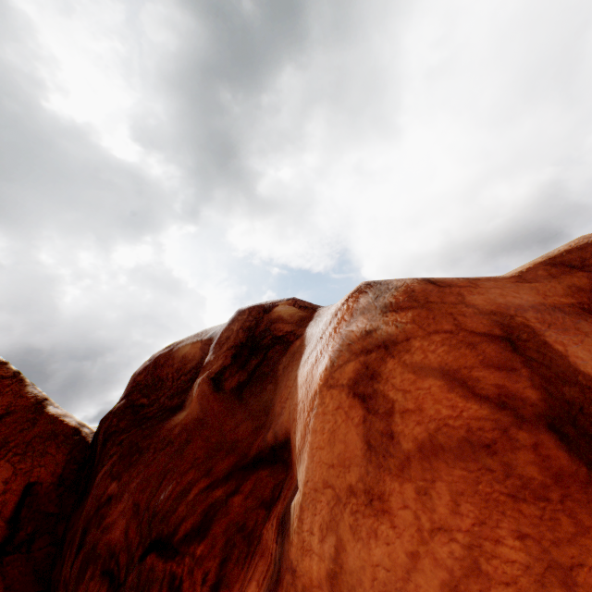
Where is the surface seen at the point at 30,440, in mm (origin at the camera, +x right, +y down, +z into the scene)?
(-8774, 4776, 9766)

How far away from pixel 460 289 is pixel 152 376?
11.6m

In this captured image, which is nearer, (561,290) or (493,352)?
(493,352)

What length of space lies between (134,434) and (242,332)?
4547 millimetres

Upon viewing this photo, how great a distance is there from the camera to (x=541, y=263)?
4.77 metres

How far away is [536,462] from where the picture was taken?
2.20m

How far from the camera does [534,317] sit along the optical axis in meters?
3.64

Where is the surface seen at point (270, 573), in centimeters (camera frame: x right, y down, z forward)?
(-29, 318, 339)

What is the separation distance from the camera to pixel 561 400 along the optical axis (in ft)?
8.20

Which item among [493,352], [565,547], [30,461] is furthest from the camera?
[30,461]

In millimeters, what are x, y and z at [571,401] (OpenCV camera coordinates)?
(2308, 888, 2482)

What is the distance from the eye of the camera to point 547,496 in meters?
2.09

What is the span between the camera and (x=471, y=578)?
2.12 m

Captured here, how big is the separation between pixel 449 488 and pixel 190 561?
13.2ft

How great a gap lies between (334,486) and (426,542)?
3.24ft

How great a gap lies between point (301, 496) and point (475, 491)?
1.86m

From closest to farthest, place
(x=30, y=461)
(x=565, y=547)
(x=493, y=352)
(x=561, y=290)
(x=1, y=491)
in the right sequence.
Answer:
(x=565, y=547) < (x=493, y=352) < (x=561, y=290) < (x=1, y=491) < (x=30, y=461)

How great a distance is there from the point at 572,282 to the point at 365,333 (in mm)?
3069

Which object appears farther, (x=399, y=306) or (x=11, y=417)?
(x=11, y=417)

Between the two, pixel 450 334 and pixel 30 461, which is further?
pixel 30 461

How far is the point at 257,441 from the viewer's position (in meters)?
5.56

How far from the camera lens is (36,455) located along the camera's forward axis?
9.62 metres

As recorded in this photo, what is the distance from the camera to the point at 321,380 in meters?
4.01
